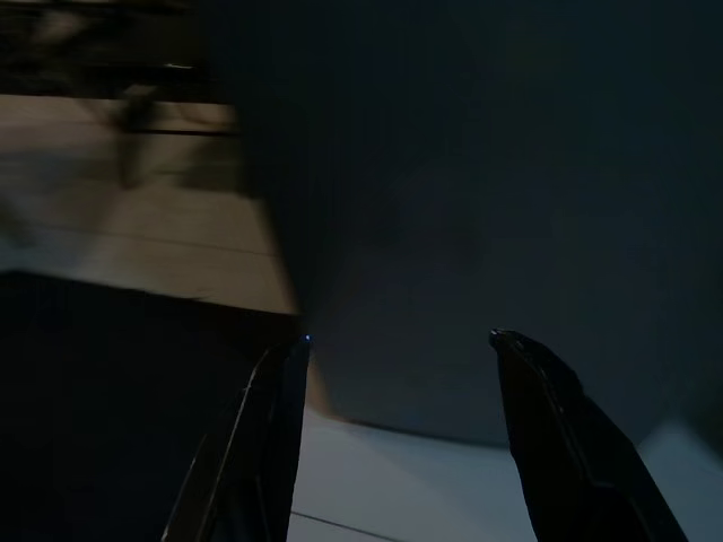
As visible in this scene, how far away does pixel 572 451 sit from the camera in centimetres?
7.2

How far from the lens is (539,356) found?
0.094m

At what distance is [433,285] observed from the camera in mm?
452

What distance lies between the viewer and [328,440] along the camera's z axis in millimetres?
800

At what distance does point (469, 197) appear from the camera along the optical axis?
0.366m

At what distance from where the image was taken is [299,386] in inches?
3.98

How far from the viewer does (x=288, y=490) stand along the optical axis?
8.5 centimetres

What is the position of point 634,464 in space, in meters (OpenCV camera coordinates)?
(0.042, 0.031, 0.069)

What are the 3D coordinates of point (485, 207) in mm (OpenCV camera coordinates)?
(101, -45, 370)

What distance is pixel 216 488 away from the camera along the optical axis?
6.7 centimetres

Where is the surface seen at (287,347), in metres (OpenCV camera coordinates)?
(-0.016, 0.018, 0.098)

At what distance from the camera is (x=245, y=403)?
8.1 cm
